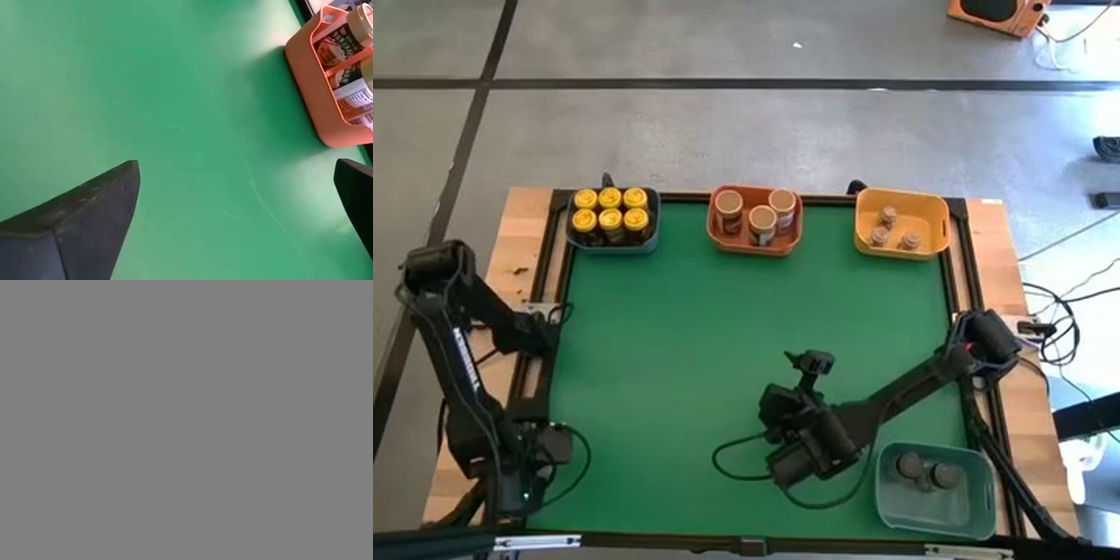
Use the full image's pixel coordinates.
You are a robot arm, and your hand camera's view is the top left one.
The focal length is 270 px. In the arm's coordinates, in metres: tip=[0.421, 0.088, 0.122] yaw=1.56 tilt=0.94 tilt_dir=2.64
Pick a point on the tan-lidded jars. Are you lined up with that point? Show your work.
Tan-lidded jars: at (366, 65)
Spot straight below the gripper: (134, 212)
Offset right in the picture: about 0.252 m
Offset up in the picture: about 0.194 m
Picture right, in the arm's axes = (cos(yaw), sin(yaw)) = (cos(1.56), sin(1.56)) = (0.011, 1.000)
Picture up, in the arm's axes = (-sin(yaw), cos(yaw)) = (-1.000, 0.011)
Move = offset right * picture right + offset up * picture up = 0.252 * (0.011, 1.000) + 0.194 * (-1.000, 0.011) = (-0.191, 0.254) m
New position = tip + move = (0.421, 0.088) + (-0.191, 0.254) = (0.230, 0.342) m
Length of the move = sqrt((-0.191)^2 + 0.254^2) = 0.318 m
Lined up (within 0.02 m)? 0.318 >= 0.02, so no
